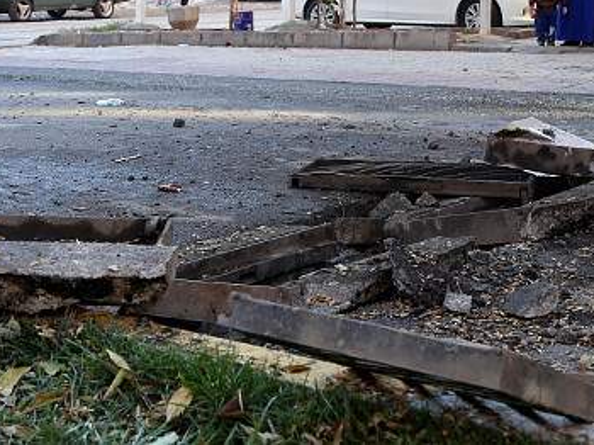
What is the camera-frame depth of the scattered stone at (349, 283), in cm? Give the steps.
Edge pixels: (296, 299), (391, 277)
Actual span across the line of sight ≈ 33.0 cm
Apparent span = sqrt((391 - 296)^2 + (299 - 277)^2) = 98 px
Focal length ≈ 1270 px
Depth = focal length * actual span / apparent span = 1270 * 33.0 / 98 = 427.7 cm
